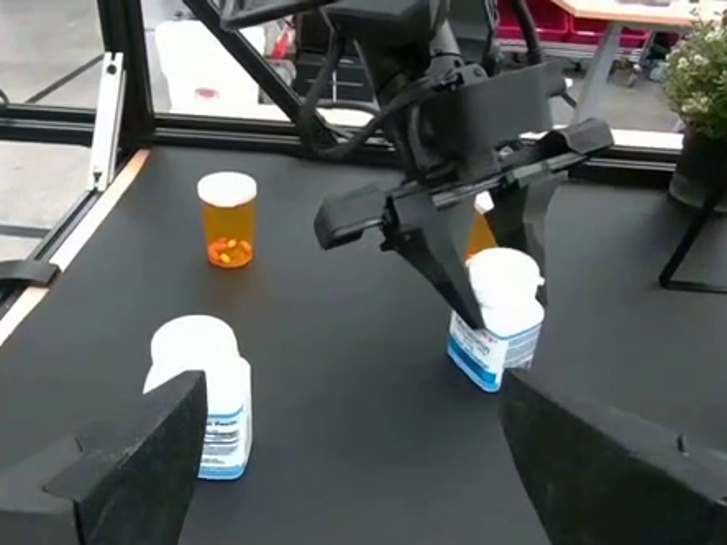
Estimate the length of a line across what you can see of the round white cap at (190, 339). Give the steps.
Physical size ≈ 3.8 cm
Opposite edges: (151, 346), (232, 333)
Size in pixels = √((232 - 151)² + (346 - 333)²) = 82 px
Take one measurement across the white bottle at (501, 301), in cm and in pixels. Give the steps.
Physical size ≈ 8.7 cm
Opposite edges: (478, 384), (516, 249)
Size in pixels = √((516 - 478)² + (384 - 249)²) = 140 px
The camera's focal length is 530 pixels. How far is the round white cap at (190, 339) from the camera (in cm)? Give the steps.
Depth = focal length × physical size / size in pixels = 530 × 3.8 / 82 = 24.6 cm
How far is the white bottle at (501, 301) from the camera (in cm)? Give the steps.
Depth = focal length × physical size / size in pixels = 530 × 8.7 / 140 = 32.9 cm
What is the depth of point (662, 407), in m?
0.339
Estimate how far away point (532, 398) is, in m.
0.092
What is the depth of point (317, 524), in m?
0.270
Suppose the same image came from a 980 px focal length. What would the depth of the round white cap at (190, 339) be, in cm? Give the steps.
Depth = focal length × physical size / size in pixels = 980 × 3.8 / 82 = 45.4 cm
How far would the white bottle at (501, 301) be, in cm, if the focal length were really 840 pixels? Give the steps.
Depth = focal length × physical size / size in pixels = 840 × 8.7 / 140 = 52.2 cm
